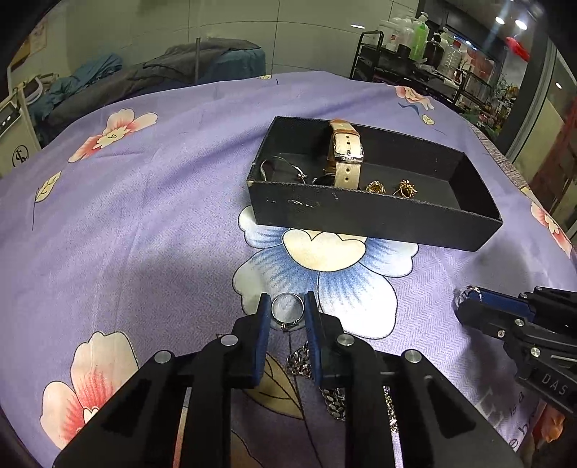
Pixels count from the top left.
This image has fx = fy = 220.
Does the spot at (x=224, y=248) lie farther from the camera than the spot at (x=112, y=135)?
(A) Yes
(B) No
(B)
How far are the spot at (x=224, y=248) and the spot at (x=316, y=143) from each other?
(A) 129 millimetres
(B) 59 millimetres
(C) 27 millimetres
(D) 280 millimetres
(A)
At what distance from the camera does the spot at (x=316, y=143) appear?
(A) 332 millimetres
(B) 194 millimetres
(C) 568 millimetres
(B)
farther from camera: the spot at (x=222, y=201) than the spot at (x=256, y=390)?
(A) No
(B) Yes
(B)
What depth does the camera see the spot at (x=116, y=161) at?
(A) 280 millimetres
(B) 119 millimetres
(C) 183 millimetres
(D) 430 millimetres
(C)
